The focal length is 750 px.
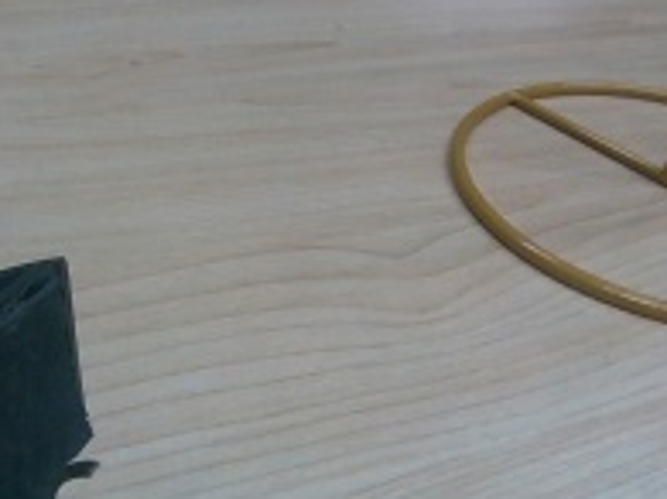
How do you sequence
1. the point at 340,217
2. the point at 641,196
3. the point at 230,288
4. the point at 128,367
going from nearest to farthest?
the point at 128,367
the point at 230,288
the point at 340,217
the point at 641,196

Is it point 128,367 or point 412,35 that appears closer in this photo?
point 128,367

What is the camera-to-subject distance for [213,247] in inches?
8.83

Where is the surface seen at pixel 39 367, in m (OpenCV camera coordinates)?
(-0.032, 0.013, 0.081)

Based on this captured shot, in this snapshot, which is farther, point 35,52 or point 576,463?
point 35,52

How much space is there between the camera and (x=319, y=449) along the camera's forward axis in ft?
0.549

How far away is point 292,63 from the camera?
0.335 meters

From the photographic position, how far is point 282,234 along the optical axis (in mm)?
231

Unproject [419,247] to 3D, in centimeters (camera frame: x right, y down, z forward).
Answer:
(2.7, 0.0, 23.0)

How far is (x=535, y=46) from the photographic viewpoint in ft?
1.221

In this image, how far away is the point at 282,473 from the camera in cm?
16.1

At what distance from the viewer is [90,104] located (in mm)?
292

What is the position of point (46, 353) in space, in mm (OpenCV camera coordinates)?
(-31, 11, 82)

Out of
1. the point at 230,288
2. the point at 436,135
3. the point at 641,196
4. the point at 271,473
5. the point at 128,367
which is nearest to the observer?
the point at 271,473

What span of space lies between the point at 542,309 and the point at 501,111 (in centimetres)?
12.6

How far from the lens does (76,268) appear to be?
213mm

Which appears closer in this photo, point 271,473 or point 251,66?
point 271,473

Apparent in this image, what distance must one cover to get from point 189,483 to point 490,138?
0.608 feet

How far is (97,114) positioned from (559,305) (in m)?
0.184

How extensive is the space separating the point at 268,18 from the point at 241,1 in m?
0.028

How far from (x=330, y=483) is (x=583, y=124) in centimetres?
20.4

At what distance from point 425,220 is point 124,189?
9.9 cm

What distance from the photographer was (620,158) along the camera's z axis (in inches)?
11.03
